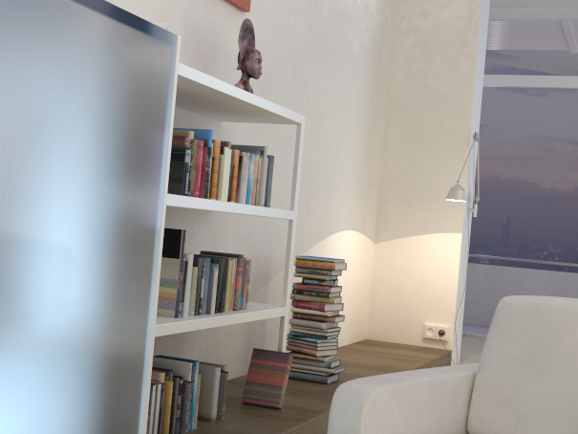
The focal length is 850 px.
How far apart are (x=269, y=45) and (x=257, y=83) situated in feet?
0.87

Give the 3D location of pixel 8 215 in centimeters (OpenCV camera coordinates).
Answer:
(-64, 0, 196)

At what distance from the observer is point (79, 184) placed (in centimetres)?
219

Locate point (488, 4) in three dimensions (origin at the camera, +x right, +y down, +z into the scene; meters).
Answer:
(1.64, -1.75, 6.91)

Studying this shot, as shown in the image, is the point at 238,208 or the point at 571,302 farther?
the point at 238,208

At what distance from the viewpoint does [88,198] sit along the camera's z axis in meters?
2.23

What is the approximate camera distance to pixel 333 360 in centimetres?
478

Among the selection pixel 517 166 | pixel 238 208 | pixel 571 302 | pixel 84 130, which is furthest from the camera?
pixel 517 166

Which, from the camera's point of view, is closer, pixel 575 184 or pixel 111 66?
pixel 111 66

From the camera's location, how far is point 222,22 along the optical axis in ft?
13.9

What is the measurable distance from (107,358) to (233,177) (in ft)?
4.60

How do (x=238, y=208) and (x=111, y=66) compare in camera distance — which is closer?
(x=111, y=66)

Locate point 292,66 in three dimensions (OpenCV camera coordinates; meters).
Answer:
(0.02, -0.90, 5.08)

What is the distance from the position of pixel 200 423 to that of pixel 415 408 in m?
1.27

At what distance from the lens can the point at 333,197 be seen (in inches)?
233

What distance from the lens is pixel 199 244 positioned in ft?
13.7

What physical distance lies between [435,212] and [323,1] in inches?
81.3

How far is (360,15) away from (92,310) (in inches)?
171

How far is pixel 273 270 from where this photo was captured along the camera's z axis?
505 centimetres

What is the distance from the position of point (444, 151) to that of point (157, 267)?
4494 millimetres

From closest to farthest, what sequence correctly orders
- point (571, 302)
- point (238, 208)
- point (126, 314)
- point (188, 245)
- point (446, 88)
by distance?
1. point (126, 314)
2. point (571, 302)
3. point (238, 208)
4. point (188, 245)
5. point (446, 88)

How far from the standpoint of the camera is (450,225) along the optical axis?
21.8 feet

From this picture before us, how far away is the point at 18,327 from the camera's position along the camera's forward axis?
2.02 metres
